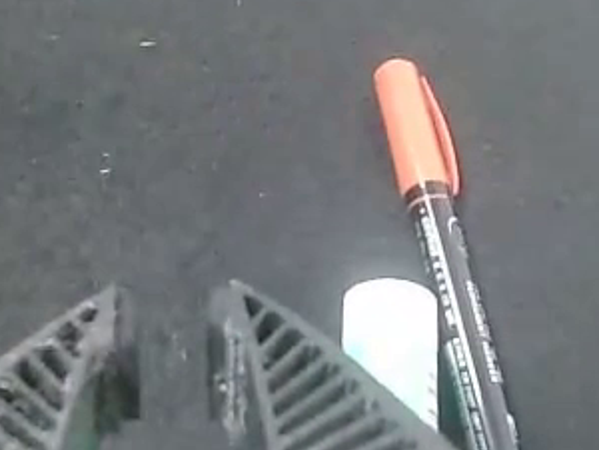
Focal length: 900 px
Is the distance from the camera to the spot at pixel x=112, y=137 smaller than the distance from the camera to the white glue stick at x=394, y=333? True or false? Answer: false
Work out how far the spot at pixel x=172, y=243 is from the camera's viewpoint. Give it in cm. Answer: 21.2
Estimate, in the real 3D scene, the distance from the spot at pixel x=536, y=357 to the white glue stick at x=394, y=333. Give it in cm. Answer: 4.0
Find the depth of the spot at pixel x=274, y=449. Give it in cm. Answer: 10.2
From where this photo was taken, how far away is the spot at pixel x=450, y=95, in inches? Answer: 9.8
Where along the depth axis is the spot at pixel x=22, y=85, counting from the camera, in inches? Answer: 9.1
